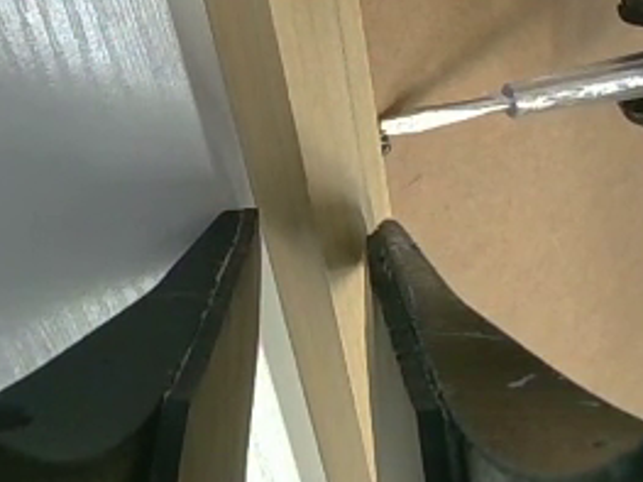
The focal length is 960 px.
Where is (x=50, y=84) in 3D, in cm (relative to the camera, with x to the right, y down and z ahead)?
(-3.3, -1.9, 11.5)

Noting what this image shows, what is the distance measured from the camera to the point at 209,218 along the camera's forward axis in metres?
0.144

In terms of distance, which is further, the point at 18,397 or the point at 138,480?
the point at 18,397

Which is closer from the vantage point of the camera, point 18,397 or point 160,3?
point 18,397

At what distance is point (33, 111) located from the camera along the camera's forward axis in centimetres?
11.5

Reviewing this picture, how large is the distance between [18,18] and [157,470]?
0.226 feet

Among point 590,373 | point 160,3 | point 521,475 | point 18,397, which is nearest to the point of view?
point 521,475

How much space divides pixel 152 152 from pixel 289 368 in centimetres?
5.8

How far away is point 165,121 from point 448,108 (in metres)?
0.054

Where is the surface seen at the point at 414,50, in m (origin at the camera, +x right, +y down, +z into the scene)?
(0.015, -0.031, 0.152)

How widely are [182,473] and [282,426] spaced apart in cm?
11.4

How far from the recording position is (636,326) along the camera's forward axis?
0.896ft

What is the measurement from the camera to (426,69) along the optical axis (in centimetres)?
15.6

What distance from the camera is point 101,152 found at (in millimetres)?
125

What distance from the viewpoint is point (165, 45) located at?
0.125m

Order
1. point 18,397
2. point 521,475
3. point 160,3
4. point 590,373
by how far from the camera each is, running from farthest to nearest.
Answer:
1. point 590,373
2. point 160,3
3. point 18,397
4. point 521,475

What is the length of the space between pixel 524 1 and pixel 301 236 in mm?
61

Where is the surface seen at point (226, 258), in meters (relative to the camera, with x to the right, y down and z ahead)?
(-0.012, 0.002, 0.124)

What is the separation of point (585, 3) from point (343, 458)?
0.099m

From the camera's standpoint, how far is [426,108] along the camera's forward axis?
0.523ft

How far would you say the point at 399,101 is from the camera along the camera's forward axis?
0.155 meters

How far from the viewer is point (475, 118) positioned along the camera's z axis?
0.172 m

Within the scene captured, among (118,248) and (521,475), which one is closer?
(521,475)
